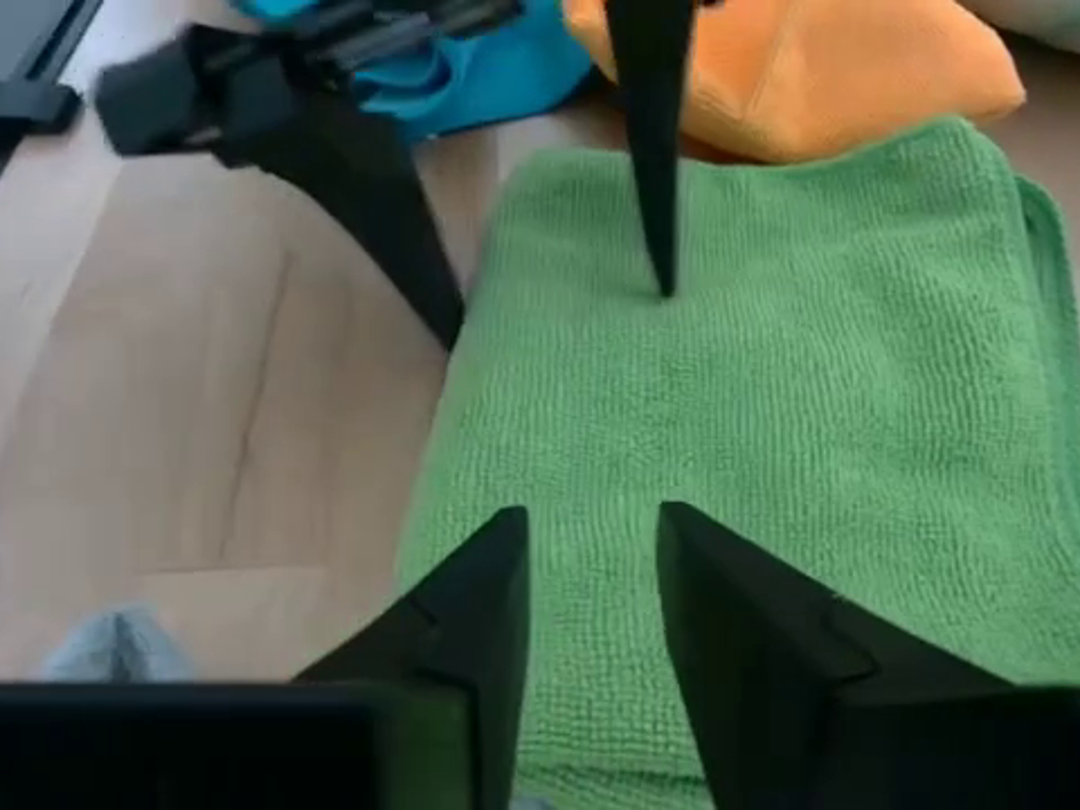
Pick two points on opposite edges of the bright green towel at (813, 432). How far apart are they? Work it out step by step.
Physical size: about 18.3 cm
Opposite edges: (406, 532), (1079, 367)
Size in pixels = sqrt((1079 - 406)^2 + (532 - 367)^2) = 693 px
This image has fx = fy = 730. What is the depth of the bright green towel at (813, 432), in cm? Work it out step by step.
Distance from the camera = focal length * physical size / size in pixels = 730 * 18.3 / 693 = 19.3 cm
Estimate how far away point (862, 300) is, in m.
0.20
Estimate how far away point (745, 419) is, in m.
0.19
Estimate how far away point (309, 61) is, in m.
0.17
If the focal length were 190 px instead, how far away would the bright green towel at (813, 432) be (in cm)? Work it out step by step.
Distance from the camera = focal length * physical size / size in pixels = 190 * 18.3 / 693 = 5.0 cm
